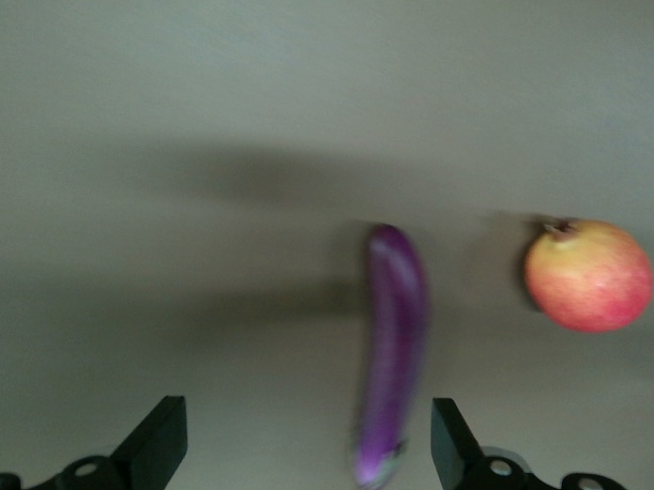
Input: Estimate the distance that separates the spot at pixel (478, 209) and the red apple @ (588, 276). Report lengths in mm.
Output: 84 mm.
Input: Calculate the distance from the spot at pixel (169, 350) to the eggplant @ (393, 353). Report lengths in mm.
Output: 160 mm.
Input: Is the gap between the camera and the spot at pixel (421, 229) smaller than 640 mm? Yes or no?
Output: Yes.
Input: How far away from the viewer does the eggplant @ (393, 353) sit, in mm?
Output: 290 mm.
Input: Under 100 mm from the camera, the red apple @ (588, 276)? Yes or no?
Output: No.
